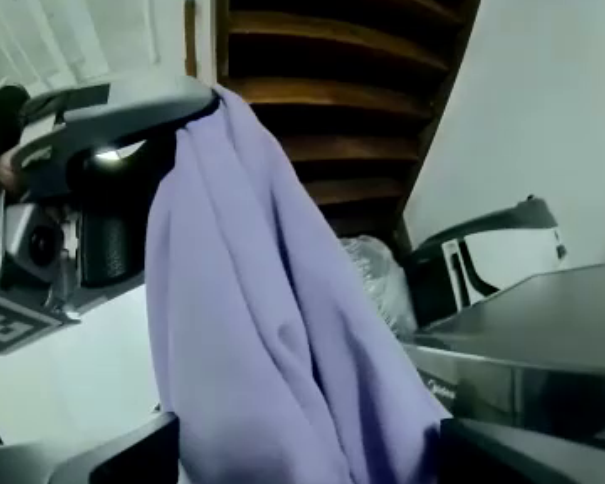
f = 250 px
what's the real distance the spot at column 478, row 212 to the spot at column 420, row 315
A rough figure will do.
approximately 0.67m

distance the spot at column 426, row 115 and the spot at column 506, row 145
A rough figure will do.
approximately 0.48m

please estimate depth for the spot at column 415, row 254
A rough figure will do.
approximately 1.11m

Work out how far the spot at column 426, row 115 is from the camera's viewpoint. A rough figure will do.
approximately 1.35m

